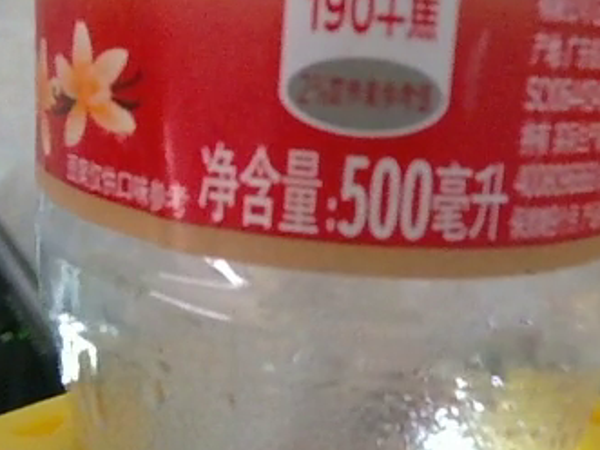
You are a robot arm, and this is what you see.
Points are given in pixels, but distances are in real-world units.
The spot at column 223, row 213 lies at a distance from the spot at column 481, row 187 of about 0.02 meters.
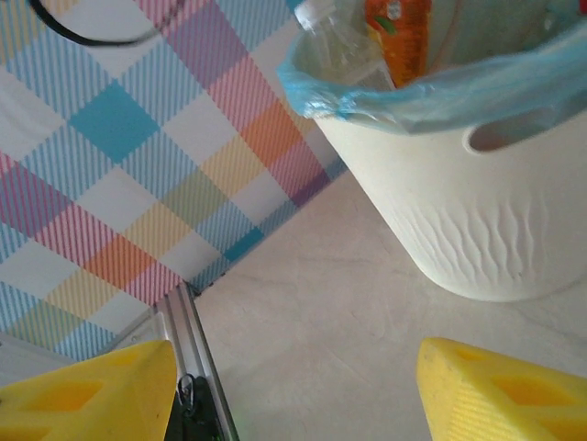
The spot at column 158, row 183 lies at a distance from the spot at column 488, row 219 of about 0.49 meters.
